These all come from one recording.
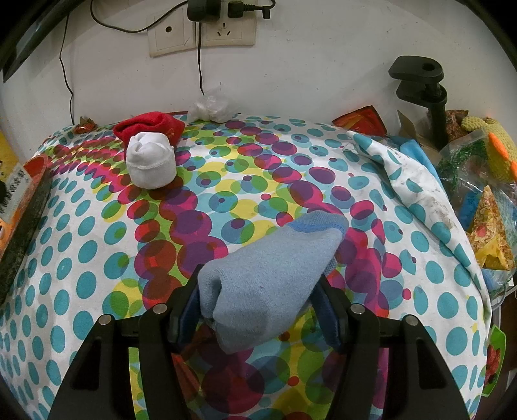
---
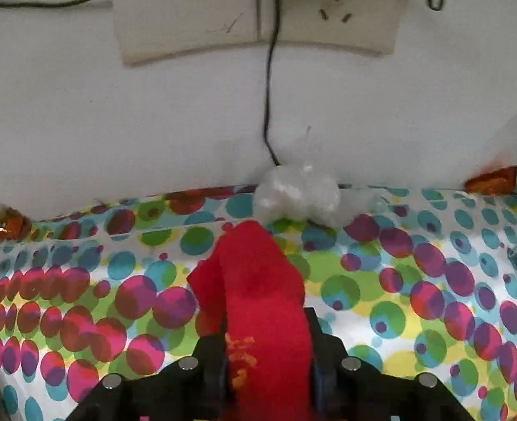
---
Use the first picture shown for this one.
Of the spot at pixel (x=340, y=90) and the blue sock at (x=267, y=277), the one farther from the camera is the spot at pixel (x=340, y=90).
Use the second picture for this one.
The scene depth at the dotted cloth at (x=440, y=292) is 5.3 inches.
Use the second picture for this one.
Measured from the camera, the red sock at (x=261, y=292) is 3.9 inches away.
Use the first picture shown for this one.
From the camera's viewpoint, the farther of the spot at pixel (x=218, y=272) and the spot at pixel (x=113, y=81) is the spot at pixel (x=113, y=81).
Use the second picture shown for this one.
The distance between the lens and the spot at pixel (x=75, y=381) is 4.0 inches.
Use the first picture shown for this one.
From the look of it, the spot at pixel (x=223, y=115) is 9.9 inches from the camera.
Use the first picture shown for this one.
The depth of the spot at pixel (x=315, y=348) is 3.8 inches.
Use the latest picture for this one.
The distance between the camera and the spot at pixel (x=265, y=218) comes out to 7.0 inches.
